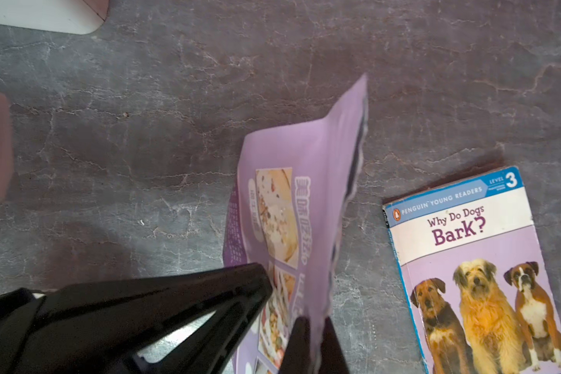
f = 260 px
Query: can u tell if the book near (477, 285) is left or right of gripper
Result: Right, no doubt.
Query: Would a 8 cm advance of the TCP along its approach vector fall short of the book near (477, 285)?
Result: Yes.
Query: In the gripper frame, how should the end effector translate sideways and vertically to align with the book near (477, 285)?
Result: It's 18.2 cm right and 13.3 cm down.
